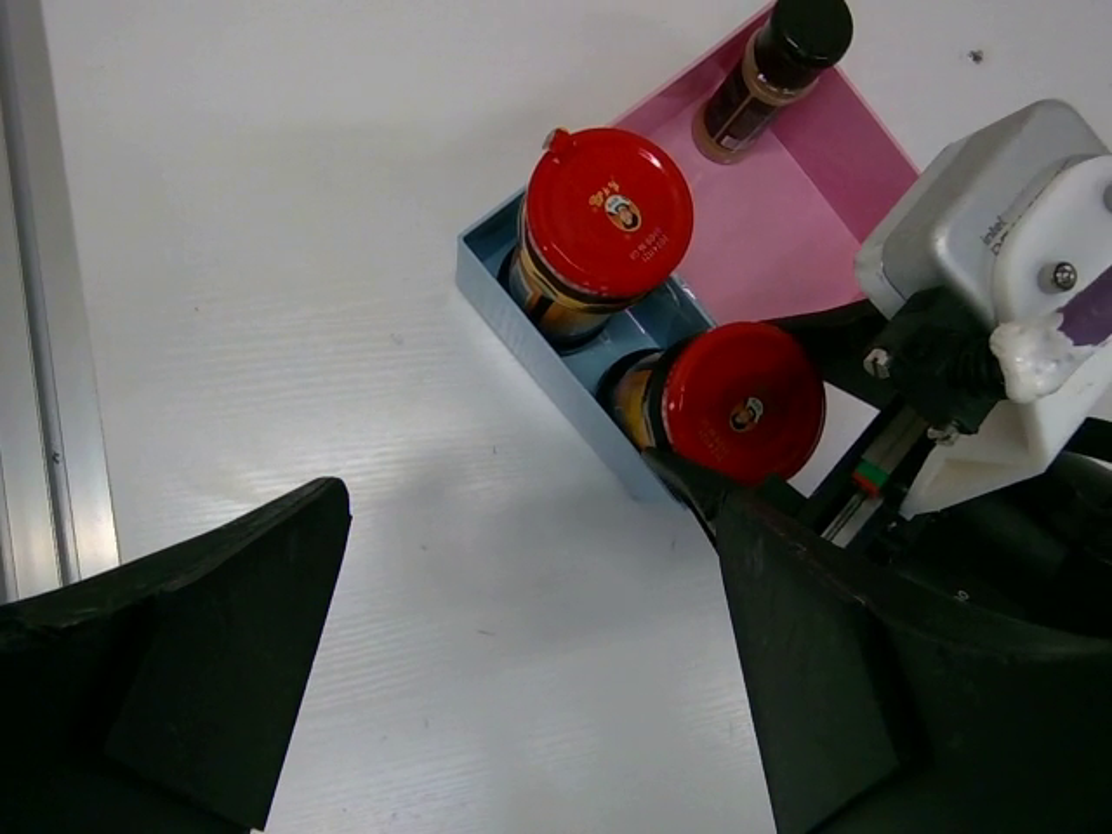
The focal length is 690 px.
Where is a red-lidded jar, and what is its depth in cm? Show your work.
Location: (608, 212)
Opposite edges: (521, 216), (675, 267)
Size in pixels = sqrt((675 - 521)**2 + (267 - 216)**2) = 162 px
Real size ~ 6.1 cm
Depth = focal length * real size / size in pixels = 690 * 6.1 / 162 = 26.0 cm
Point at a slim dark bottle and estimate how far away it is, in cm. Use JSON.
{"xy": [805, 35], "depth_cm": 31.3}
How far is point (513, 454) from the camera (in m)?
0.38
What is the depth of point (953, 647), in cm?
6.3
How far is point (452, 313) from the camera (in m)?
0.38
